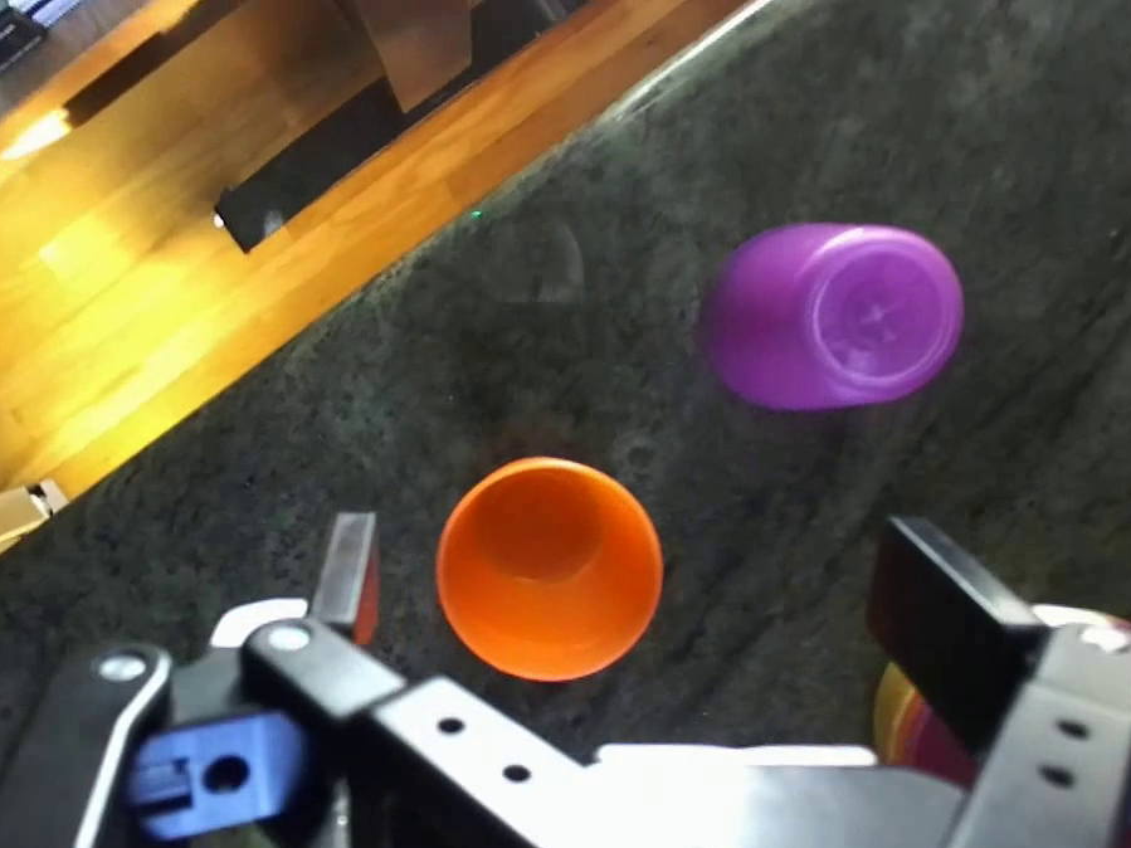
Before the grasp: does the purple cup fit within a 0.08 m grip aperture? Yes.
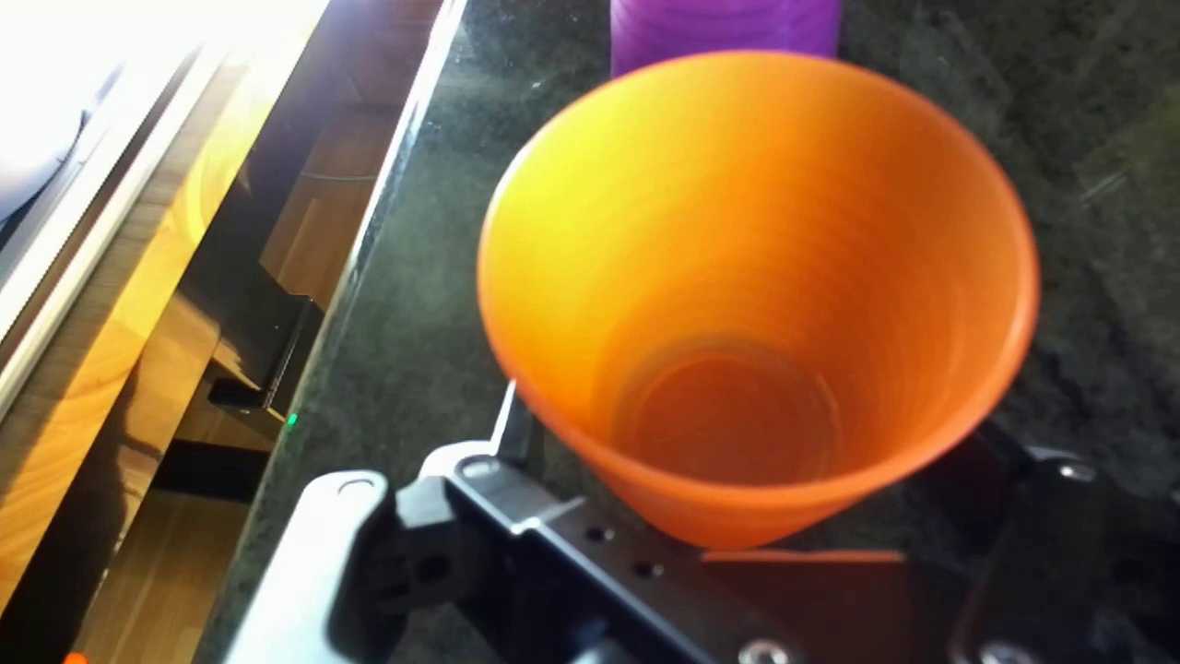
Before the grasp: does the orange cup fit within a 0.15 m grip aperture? Yes.
